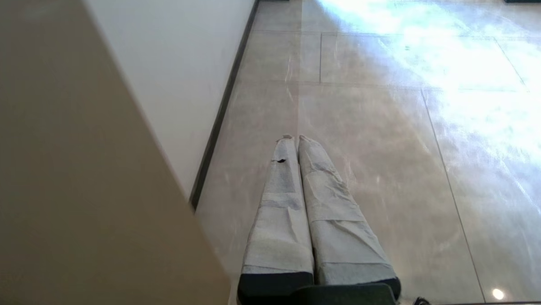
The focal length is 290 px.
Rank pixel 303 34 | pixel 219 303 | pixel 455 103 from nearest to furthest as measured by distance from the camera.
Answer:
1. pixel 219 303
2. pixel 455 103
3. pixel 303 34

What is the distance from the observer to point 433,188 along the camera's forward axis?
0.888 m

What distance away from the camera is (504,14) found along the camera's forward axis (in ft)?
5.083

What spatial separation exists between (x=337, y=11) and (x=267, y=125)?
3.101ft

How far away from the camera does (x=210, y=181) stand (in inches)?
36.77

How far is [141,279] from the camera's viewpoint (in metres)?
0.283

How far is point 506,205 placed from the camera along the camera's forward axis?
841 millimetres

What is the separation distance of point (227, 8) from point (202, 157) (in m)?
0.585

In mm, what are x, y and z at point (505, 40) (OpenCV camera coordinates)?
(1101, -522, 1393)

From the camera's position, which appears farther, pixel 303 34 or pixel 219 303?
pixel 303 34

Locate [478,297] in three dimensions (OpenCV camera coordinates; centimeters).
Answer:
(49.5, 34.4, 69.0)

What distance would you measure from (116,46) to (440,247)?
86.9cm

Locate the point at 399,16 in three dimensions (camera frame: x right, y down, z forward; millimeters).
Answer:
(676, -711, 1570)

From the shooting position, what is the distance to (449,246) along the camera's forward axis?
0.770m

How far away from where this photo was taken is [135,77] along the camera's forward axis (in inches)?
21.68

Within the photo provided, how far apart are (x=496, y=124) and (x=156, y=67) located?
1.129 m

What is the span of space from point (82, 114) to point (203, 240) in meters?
0.339

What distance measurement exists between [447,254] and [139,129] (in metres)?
0.809

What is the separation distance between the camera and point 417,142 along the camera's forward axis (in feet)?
3.309

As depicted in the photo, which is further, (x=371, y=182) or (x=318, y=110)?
(x=318, y=110)

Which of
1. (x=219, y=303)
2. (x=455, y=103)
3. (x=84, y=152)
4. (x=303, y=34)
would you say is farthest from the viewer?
(x=303, y=34)

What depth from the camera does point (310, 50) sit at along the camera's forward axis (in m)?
1.393
